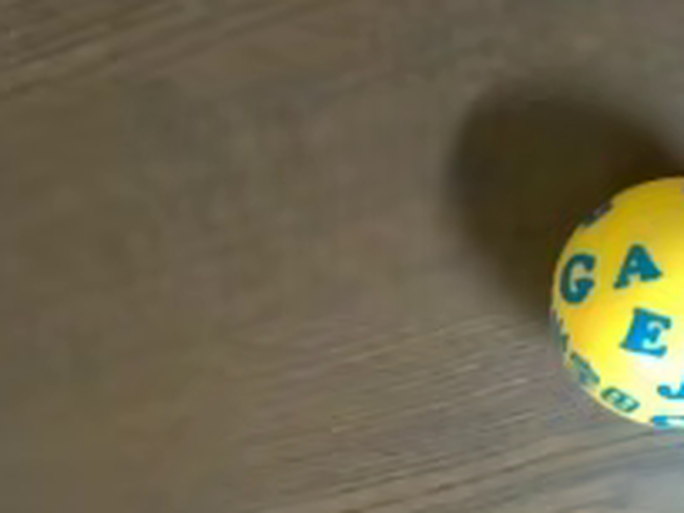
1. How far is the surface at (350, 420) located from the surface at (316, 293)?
About 4.1 centimeters
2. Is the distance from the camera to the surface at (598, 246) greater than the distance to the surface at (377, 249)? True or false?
False
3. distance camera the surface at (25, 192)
About 33.1 centimeters
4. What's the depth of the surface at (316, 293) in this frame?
About 33.1 centimeters
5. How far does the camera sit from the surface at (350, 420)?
About 33.6 centimeters
